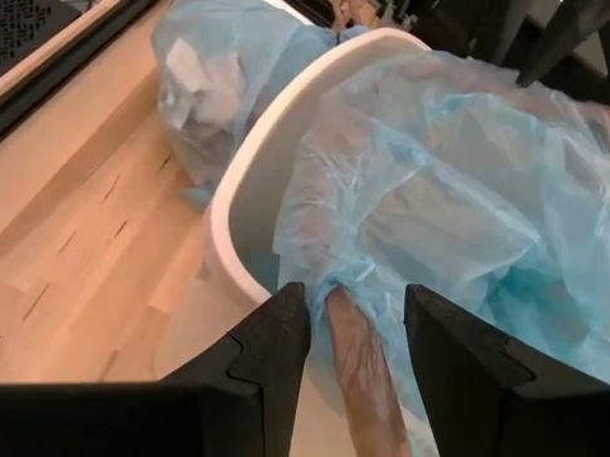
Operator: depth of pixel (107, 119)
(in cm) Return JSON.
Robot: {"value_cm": 44.5}
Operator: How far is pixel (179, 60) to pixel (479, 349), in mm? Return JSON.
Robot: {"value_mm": 399}
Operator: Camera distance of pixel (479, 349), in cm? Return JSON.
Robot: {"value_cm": 6.8}
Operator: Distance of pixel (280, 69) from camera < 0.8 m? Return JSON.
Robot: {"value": true}
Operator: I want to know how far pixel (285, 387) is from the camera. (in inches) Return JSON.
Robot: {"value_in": 2.8}
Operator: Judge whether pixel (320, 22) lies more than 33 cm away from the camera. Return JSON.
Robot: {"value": true}
